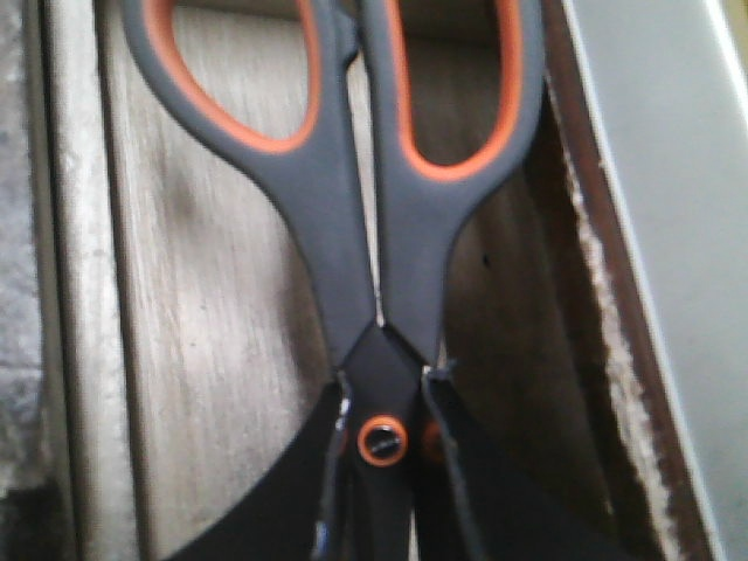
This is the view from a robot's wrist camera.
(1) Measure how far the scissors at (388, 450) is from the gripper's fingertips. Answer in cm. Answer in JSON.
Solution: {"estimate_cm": 1.7}
